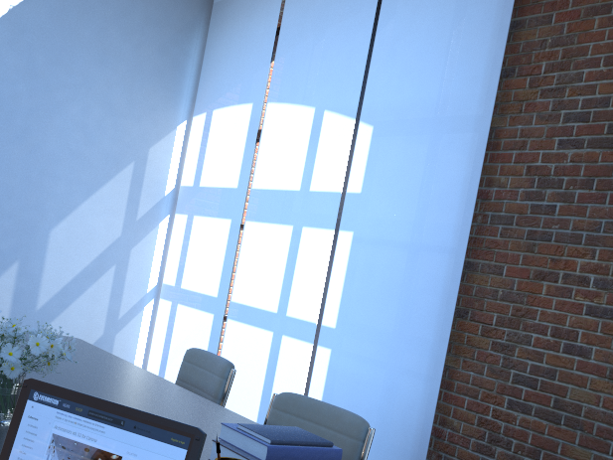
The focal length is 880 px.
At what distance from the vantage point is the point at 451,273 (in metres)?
4.74

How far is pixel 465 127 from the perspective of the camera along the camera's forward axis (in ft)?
16.0

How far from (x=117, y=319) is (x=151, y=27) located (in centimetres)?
251

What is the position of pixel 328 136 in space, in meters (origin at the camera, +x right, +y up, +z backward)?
(0.15, 0.62, -6.02)

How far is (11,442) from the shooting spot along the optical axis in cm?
150

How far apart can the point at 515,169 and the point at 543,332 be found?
90 cm

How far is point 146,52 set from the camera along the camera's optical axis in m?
7.75

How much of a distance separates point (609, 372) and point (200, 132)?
470 centimetres

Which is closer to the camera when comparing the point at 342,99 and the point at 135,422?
the point at 135,422

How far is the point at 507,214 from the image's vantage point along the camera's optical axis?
4.59m

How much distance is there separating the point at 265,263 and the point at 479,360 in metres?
2.25

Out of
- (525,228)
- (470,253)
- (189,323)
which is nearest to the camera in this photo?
(525,228)

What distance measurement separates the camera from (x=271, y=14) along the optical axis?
23.0 feet

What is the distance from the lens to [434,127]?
5102mm

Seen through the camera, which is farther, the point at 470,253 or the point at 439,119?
the point at 439,119

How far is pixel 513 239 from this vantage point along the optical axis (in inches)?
178

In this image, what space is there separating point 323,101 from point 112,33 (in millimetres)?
2358

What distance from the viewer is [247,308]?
256 inches

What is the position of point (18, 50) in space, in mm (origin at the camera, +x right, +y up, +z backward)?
(-2251, 1395, -7188)

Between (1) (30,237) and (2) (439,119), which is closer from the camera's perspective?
(2) (439,119)

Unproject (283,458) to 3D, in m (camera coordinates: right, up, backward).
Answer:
(-0.06, -0.59, -2.22)

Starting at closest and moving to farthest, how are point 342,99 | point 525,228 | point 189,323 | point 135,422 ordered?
point 135,422
point 525,228
point 342,99
point 189,323

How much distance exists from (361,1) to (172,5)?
2.43 metres
